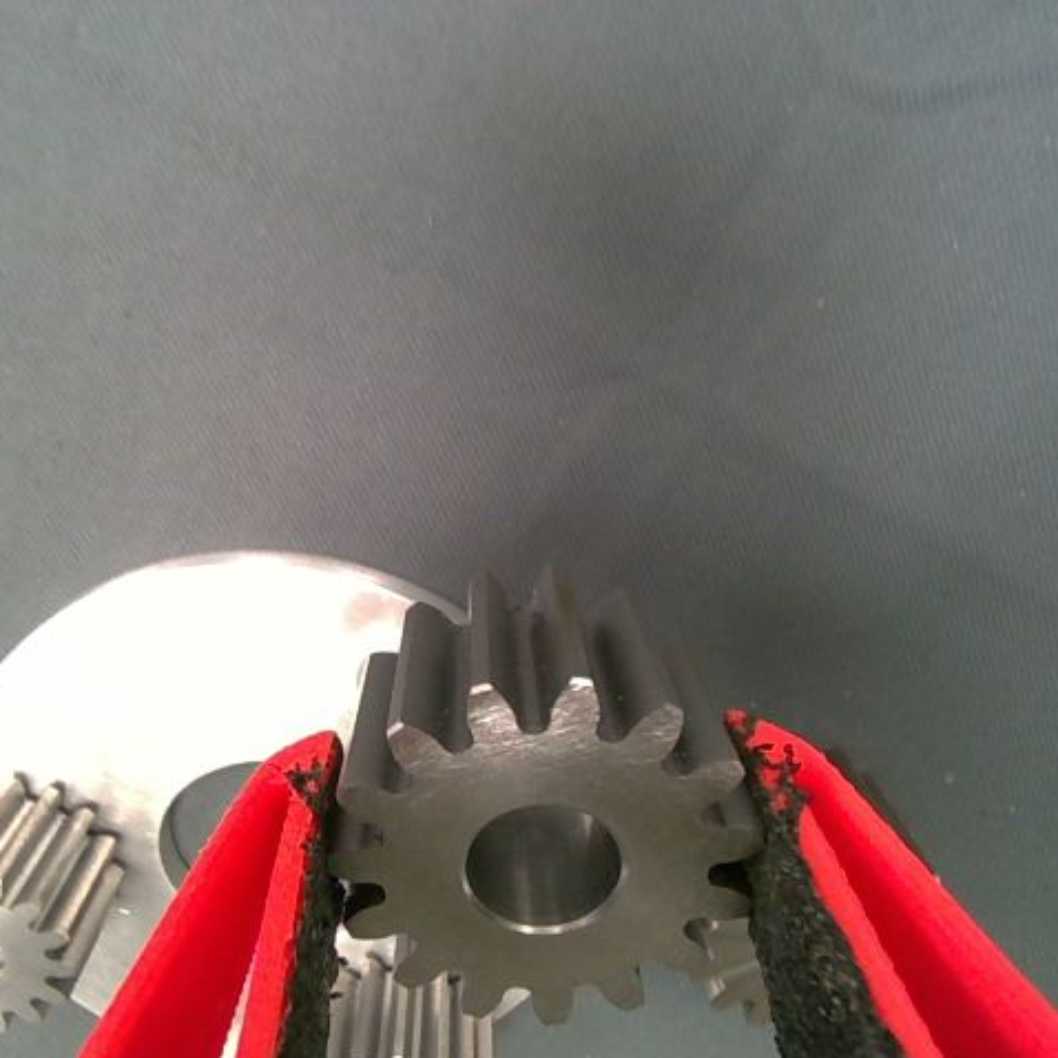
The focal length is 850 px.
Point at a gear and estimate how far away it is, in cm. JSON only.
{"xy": [541, 824], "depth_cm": 8.9}
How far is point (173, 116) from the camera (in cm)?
13.4
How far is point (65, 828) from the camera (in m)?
0.170
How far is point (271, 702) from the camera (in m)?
0.167
